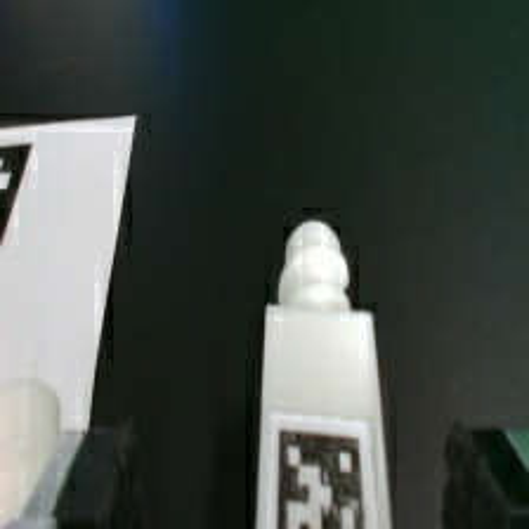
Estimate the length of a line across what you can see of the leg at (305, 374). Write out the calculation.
Physical size ≈ 3.0 cm
Edge pixels: (263, 374), (376, 374)
Size in the image = 376 - 263 = 113 px
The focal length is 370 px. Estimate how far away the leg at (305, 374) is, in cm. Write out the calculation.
Distance from the camera = focal length × physical size / size in the image = 370 × 3.0 / 113 = 9.8 cm
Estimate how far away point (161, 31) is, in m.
0.23
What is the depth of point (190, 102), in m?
0.20
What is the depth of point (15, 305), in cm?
14.9
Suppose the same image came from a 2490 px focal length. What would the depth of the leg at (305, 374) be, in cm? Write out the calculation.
Distance from the camera = focal length × physical size / size in the image = 2490 × 3.0 / 113 = 66.1 cm
